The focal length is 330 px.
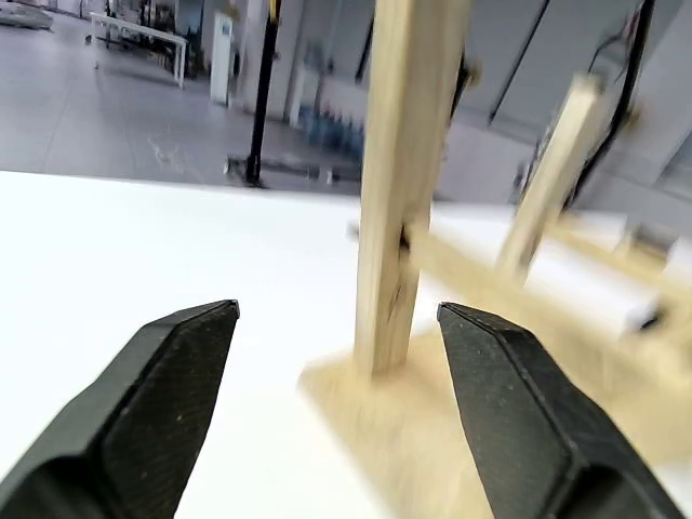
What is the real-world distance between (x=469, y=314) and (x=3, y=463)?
22.0 cm

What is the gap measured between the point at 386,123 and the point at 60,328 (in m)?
0.245

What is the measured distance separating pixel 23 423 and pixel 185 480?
168 mm

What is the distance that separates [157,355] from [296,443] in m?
0.157

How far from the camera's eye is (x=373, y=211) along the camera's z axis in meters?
0.175

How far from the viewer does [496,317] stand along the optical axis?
86mm

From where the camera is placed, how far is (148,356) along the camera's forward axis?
2.49 inches

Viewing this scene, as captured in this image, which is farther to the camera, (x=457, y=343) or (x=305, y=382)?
(x=305, y=382)

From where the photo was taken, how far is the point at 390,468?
0.193 metres

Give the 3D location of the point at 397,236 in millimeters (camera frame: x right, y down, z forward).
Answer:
(29, -26, 183)

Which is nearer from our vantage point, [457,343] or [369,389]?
[457,343]

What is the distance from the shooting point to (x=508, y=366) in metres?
0.064

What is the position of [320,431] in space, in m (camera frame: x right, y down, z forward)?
(-0.016, 0.094, 0.208)

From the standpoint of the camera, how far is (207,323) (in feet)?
0.267

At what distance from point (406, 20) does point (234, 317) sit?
0.412 feet

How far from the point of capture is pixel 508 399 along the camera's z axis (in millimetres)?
64

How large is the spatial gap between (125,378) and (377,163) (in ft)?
0.455

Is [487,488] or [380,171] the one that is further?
[380,171]

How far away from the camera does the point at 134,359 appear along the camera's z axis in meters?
0.063

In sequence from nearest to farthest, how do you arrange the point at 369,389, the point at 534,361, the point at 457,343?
the point at 534,361, the point at 457,343, the point at 369,389

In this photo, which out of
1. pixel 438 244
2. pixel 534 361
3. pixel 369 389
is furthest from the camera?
pixel 369 389

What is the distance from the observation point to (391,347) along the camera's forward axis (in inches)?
9.22

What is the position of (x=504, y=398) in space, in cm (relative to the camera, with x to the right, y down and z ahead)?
(3.1, 2.3, 6.5)
